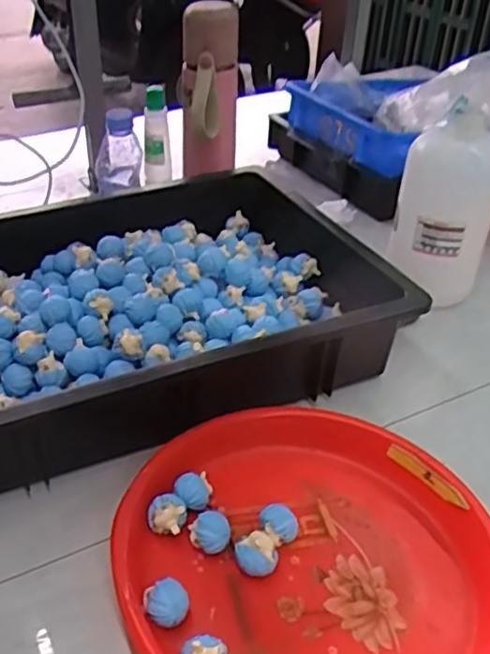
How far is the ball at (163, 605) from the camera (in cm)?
42.3
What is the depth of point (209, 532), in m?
0.46
